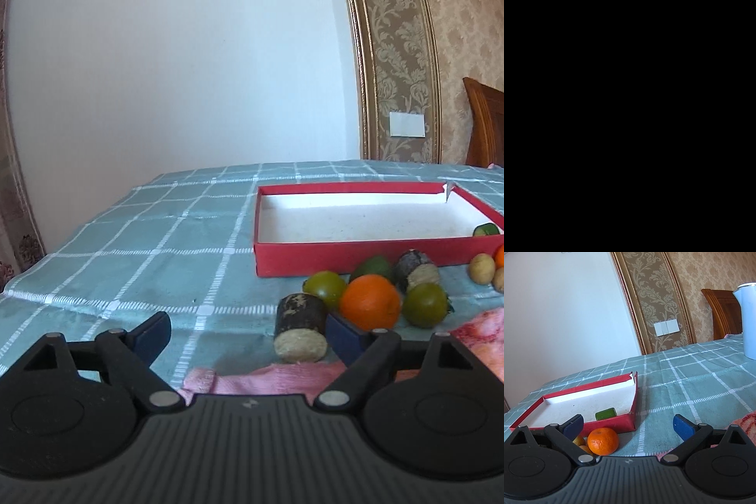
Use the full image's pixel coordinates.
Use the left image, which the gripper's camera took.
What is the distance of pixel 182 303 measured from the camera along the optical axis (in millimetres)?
238

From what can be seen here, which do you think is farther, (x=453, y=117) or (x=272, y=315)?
(x=453, y=117)

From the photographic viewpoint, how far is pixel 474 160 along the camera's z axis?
0.963 meters

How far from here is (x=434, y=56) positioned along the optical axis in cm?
76.6

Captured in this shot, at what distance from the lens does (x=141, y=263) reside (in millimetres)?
309

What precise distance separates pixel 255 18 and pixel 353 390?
103.9cm

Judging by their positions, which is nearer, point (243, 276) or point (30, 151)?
point (243, 276)

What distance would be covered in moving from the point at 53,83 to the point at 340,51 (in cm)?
100.6

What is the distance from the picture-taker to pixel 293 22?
0.744m

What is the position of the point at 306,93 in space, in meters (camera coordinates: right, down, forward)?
(0.186, -0.536, 0.866)

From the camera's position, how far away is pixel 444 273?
0.769 ft

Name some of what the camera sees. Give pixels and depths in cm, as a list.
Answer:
- green fruit (371, 266): 21.9 cm

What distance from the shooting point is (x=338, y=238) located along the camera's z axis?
1.021 ft

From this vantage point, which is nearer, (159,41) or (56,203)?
(159,41)

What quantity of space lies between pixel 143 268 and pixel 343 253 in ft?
0.672

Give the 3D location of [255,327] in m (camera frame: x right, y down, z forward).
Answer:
(0.002, 0.054, 0.205)

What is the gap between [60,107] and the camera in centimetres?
72.6

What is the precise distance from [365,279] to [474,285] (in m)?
0.139
